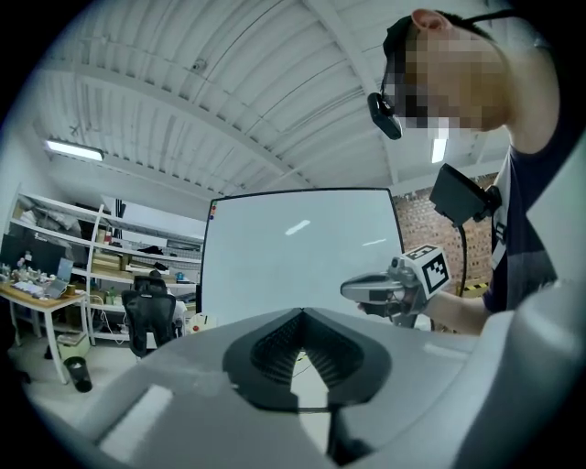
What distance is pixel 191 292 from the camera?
83.96 inches

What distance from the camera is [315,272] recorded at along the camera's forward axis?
667mm

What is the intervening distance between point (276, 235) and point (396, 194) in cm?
235.0

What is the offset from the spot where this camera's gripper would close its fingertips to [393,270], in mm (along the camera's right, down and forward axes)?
(182, 12, 122)

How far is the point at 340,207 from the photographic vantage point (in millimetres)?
736

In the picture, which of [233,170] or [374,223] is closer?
[374,223]

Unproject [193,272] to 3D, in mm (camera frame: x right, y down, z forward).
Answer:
(-2081, 728, 2414)

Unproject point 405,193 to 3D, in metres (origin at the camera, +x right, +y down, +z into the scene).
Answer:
(1.851, -0.732, 1.915)

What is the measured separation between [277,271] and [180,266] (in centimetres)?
288.6

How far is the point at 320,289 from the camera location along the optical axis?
643 mm

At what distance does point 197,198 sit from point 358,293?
3.479m

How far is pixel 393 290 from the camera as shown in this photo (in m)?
0.188

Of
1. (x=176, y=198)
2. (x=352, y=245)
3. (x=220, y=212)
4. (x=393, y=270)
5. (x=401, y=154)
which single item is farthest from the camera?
(x=176, y=198)

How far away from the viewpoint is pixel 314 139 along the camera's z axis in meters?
1.551

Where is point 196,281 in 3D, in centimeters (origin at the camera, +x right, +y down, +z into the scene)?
(-193.6, 87.5, 230.1)

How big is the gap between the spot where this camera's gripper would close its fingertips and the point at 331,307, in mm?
603

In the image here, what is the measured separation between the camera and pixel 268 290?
26.34 inches

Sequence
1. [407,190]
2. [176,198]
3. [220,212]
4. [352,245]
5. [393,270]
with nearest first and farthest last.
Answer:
[393,270], [352,245], [220,212], [407,190], [176,198]

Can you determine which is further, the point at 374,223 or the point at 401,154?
the point at 401,154

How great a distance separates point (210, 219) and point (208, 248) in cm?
19.3

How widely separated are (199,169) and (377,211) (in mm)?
2577

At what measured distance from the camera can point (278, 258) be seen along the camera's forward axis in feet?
2.312

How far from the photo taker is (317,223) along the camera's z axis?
727 mm

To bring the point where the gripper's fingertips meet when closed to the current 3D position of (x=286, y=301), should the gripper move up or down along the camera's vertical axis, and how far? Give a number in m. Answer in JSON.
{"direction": "down", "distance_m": 0.268}

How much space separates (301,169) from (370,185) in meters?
1.434

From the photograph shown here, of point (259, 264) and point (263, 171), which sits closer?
point (259, 264)

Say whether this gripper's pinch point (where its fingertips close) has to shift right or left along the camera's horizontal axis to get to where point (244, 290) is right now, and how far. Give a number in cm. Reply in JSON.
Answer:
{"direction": "left", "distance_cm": 27.5}
